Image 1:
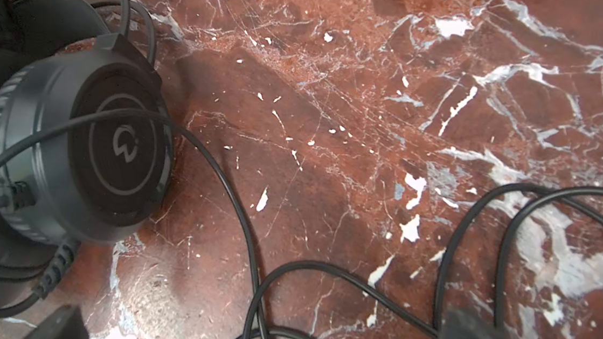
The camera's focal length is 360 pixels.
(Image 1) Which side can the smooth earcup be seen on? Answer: left
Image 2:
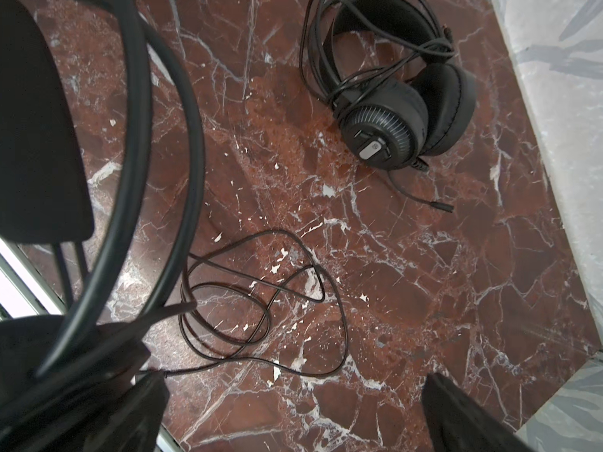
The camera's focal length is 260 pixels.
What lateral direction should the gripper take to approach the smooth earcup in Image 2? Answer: right
